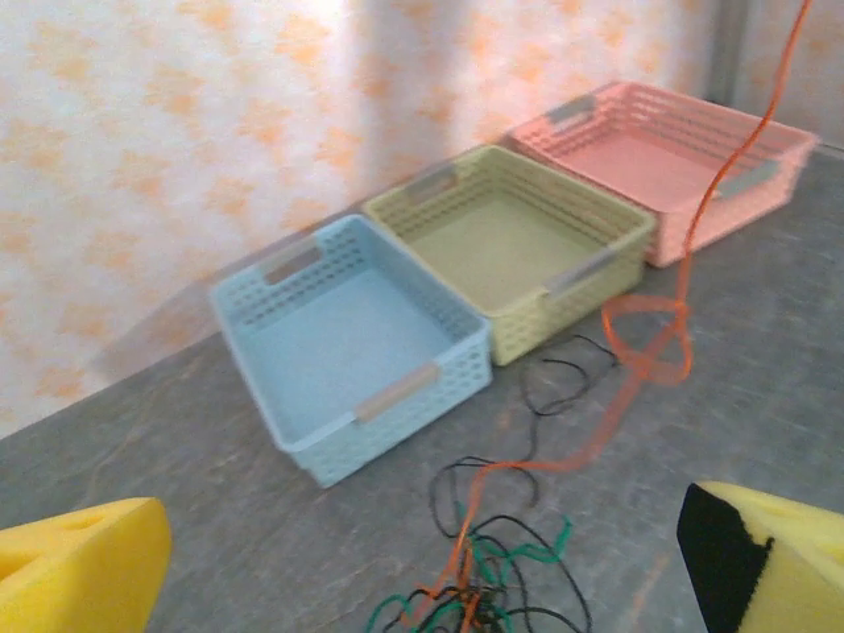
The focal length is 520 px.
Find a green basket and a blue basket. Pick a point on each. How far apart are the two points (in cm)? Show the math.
Green basket: at (532, 243), depth ~ 65.8 cm
Blue basket: at (356, 348), depth ~ 59.4 cm
Difference across the image ~ 25.1 cm
Depth difference = 65.8 - 59.4 = 6.4 cm
Straight-line distance = sqrt(difference across the image**2 + depth difference**2) = sqrt(25.1**2 + 6.4**2) = 25.9 cm
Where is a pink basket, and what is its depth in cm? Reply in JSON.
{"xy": [649, 144], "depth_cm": 76.2}
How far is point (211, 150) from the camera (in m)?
0.572
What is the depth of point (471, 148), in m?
0.719
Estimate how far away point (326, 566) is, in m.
0.422
